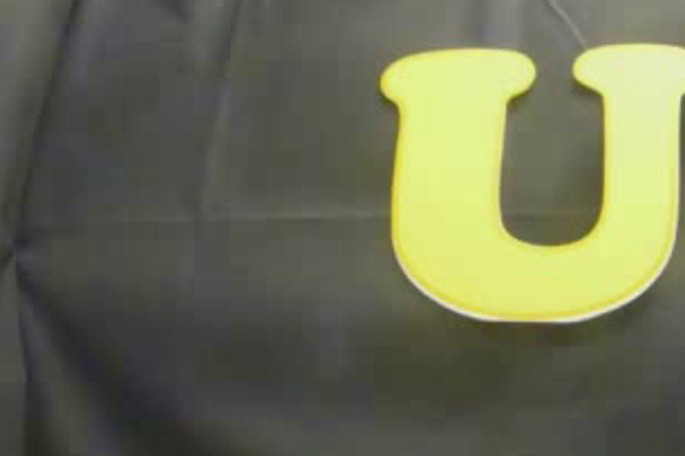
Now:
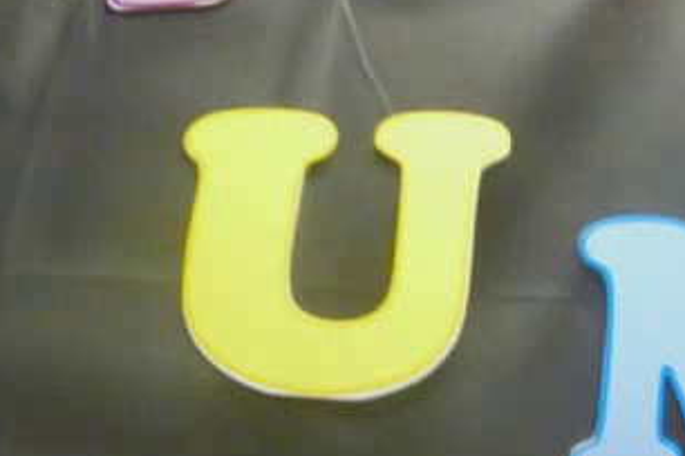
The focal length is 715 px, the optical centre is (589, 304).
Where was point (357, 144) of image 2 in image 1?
[555, 77]
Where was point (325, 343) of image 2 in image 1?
[539, 267]
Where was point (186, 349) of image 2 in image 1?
[397, 282]
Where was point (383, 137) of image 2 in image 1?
[581, 70]
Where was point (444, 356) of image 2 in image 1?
[657, 276]
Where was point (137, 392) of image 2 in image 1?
[343, 329]
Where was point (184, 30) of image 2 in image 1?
out of view
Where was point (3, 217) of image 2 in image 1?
[193, 171]
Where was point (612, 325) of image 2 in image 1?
out of view
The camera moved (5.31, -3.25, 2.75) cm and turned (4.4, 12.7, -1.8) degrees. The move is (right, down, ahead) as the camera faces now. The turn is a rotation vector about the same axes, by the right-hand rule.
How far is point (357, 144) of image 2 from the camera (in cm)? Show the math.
In image 1: (555, 77)
Lens distortion: too large to triangulate
Estimated depth ≈ 74.0 cm
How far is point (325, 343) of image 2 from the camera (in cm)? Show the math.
In image 1: (539, 267)
Lens distortion: too large to triangulate
Estimated depth ≈ 68.6 cm
